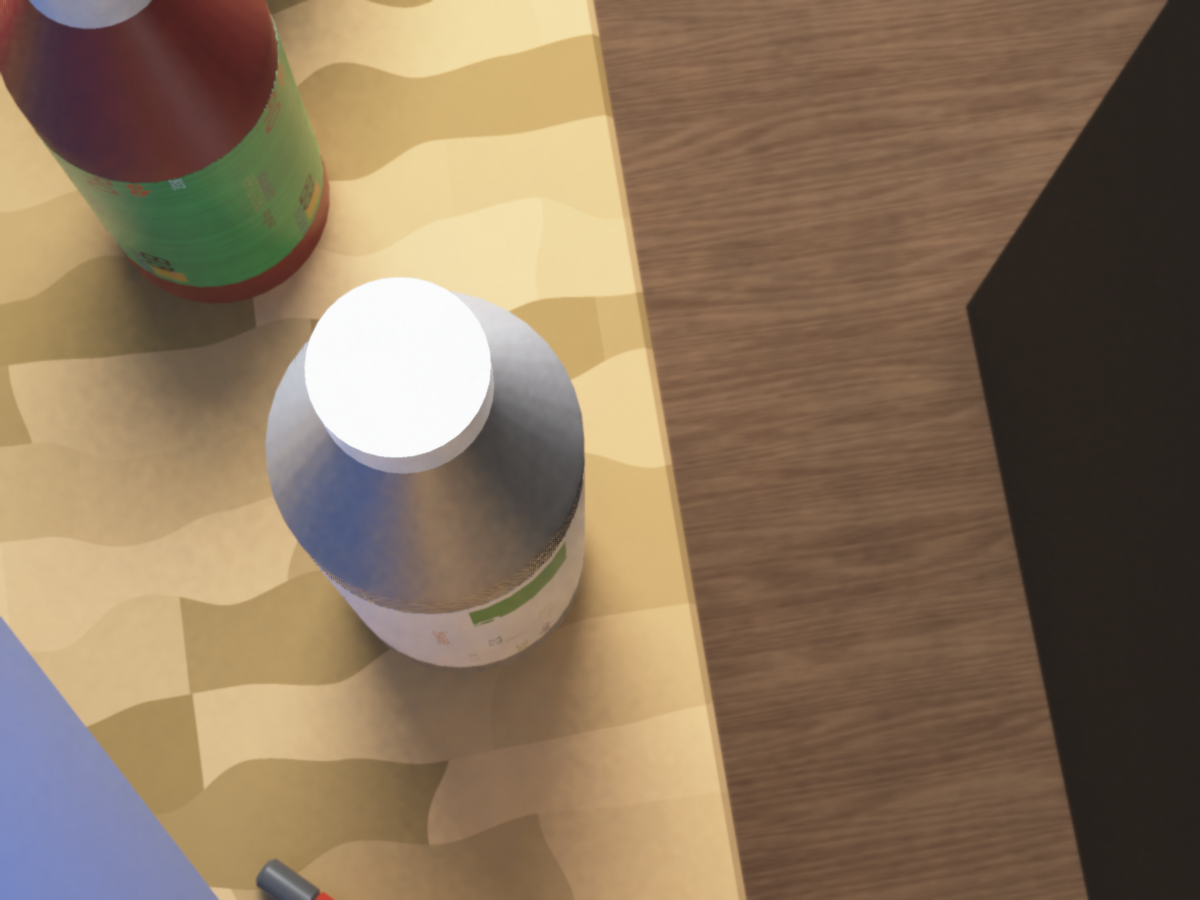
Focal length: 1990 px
Given the bottle at (434,472) and point (664,321), the farther one from the lens is point (664,321).
The camera is separated from point (417,222) by 21 inches.
The range from the camera to point (248,118) is 17 inches.
Point (556,342) is at a depth of 20 inches.
